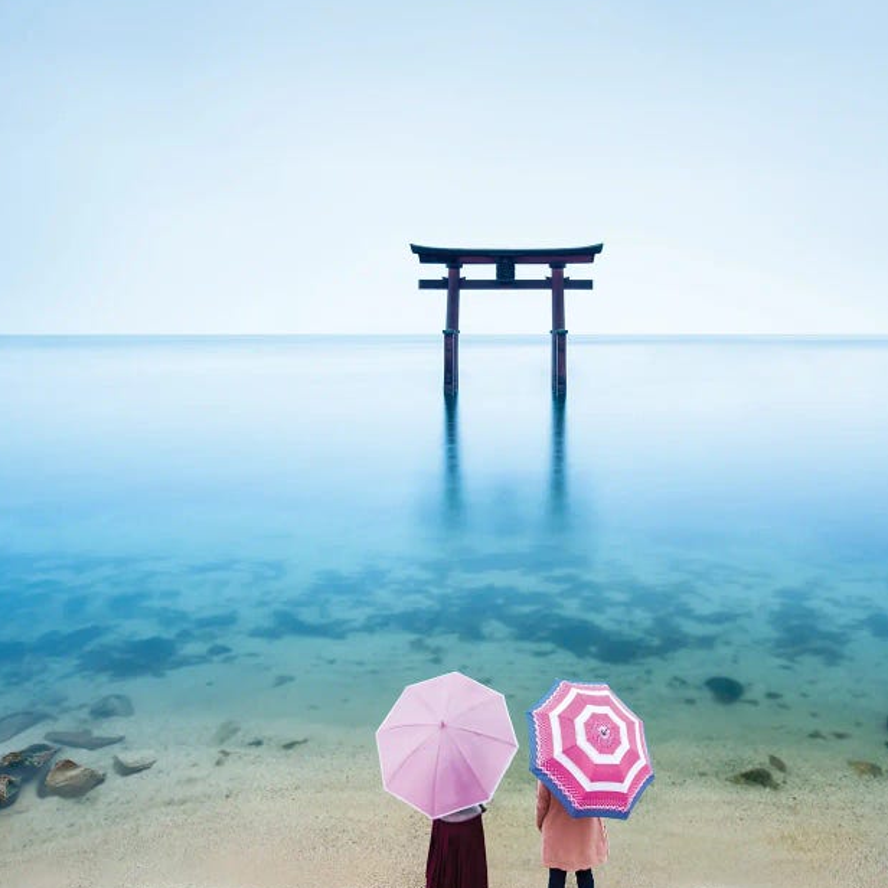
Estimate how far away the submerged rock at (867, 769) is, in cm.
702.0
